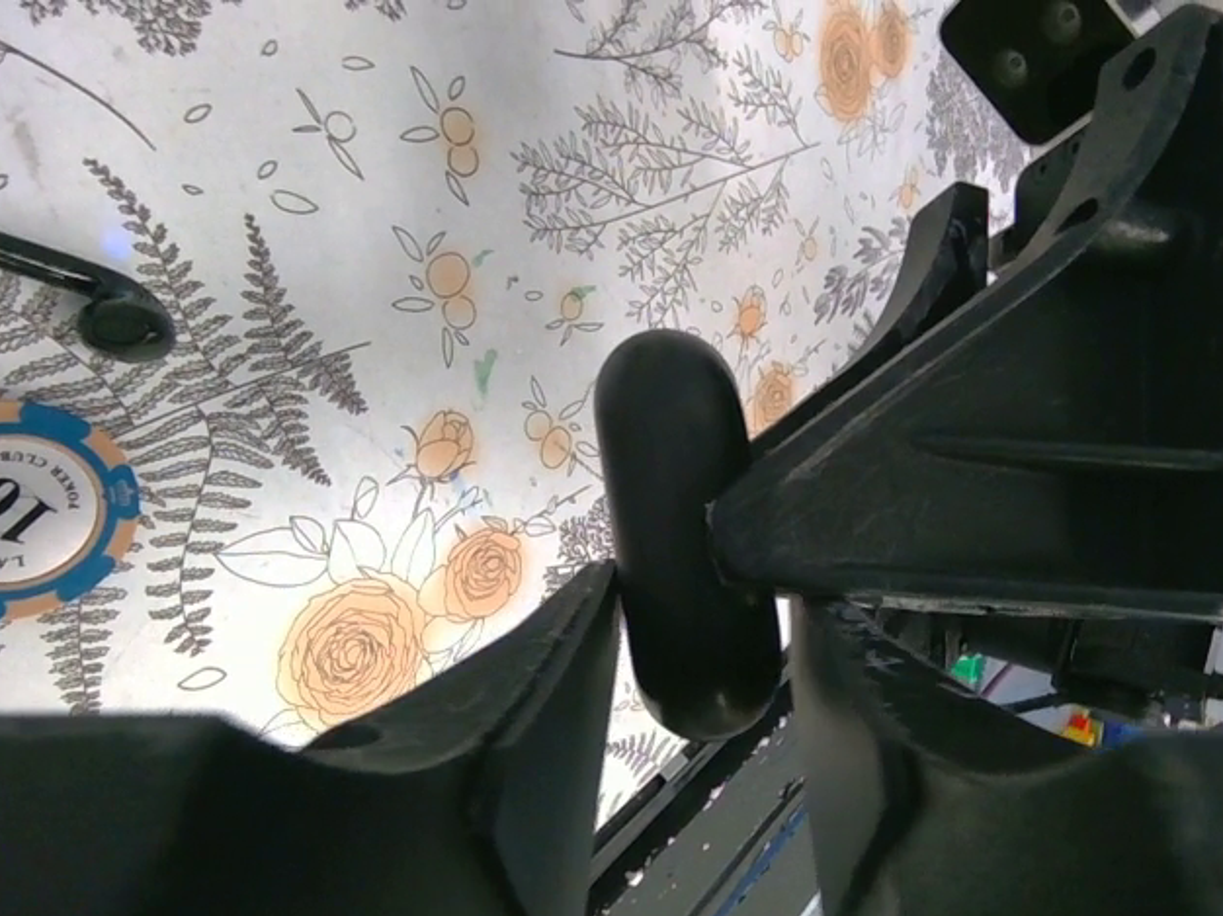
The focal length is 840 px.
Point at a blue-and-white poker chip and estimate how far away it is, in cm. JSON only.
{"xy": [10, 489], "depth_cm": 14.9}
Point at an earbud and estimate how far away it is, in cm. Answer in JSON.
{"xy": [126, 323], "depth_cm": 15.0}
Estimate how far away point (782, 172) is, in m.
0.32
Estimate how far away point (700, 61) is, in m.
0.28
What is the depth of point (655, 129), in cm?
26.4
